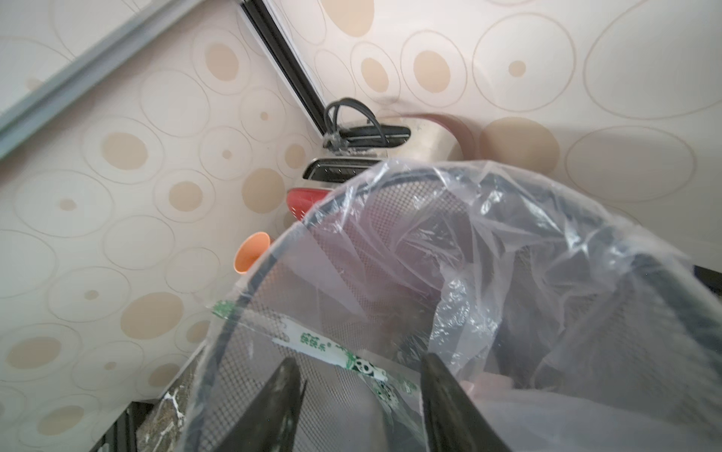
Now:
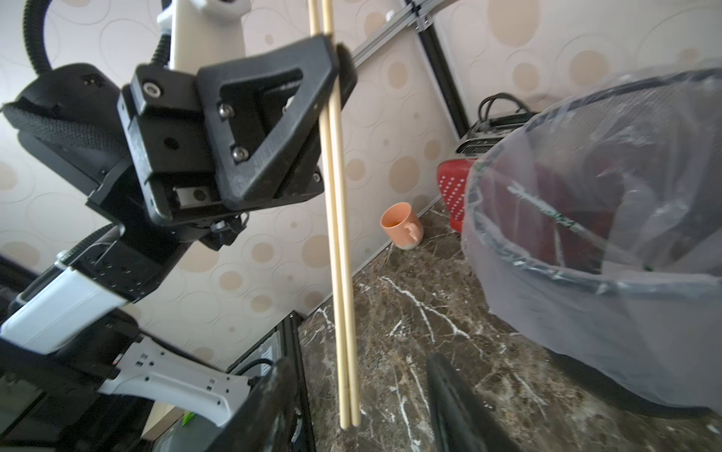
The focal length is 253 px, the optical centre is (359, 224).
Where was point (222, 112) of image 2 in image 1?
out of view
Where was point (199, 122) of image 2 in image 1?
moved
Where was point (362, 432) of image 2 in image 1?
out of view
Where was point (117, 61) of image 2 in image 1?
out of view
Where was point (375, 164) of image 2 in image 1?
[217, 184]
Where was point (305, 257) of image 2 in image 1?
[130, 330]
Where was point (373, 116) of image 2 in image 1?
[197, 120]
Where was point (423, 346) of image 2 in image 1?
hidden
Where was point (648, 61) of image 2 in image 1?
[485, 71]
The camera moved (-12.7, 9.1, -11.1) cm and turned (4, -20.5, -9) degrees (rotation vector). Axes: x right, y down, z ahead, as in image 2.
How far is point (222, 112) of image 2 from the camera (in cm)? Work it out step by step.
Same point in image 1: out of view, so can't triangulate
Estimated depth ≈ 12.4 cm
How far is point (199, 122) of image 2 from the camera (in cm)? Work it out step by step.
Same point in image 1: it moved, so can't triangulate
Estimated depth ≈ 13.2 cm
